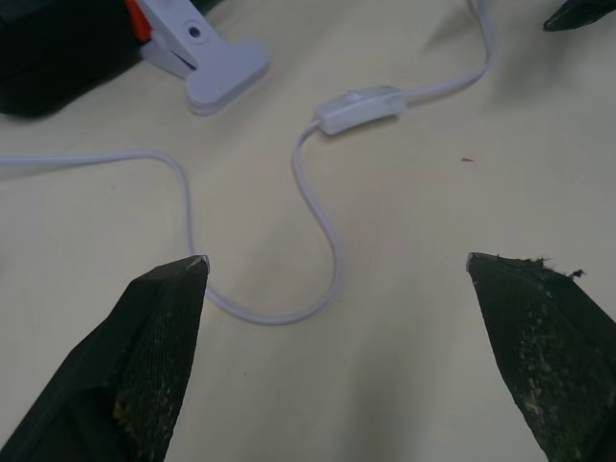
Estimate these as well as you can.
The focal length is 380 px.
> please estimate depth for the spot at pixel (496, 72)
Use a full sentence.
The spot at pixel (496, 72) sits 28.3cm from the camera.
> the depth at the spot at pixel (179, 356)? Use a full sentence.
Seen from the camera, the spot at pixel (179, 356) lies at a depth of 8.0cm.
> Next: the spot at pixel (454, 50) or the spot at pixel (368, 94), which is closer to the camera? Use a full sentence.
Of the spot at pixel (368, 94) and the spot at pixel (454, 50), the one nearer the lens is the spot at pixel (368, 94).
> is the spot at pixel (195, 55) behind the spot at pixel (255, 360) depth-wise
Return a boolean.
True
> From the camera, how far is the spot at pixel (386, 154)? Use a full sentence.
The depth at the spot at pixel (386, 154) is 24.4cm.
